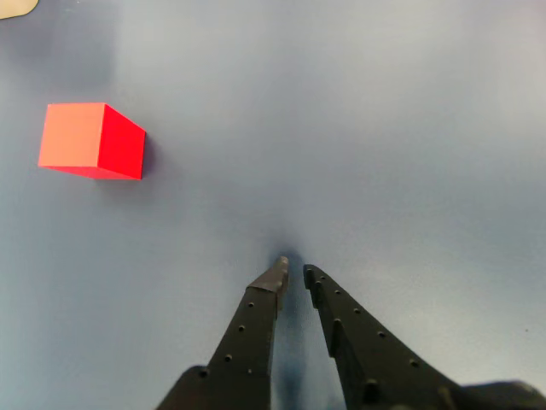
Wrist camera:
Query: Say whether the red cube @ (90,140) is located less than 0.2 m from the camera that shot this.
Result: yes
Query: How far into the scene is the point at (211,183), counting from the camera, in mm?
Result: 157 mm
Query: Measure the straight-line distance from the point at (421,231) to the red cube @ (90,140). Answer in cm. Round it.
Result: 22 cm
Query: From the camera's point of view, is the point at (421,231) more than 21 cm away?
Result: no
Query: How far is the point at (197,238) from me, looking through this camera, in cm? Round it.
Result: 15 cm
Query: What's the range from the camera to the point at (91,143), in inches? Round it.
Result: 5 in
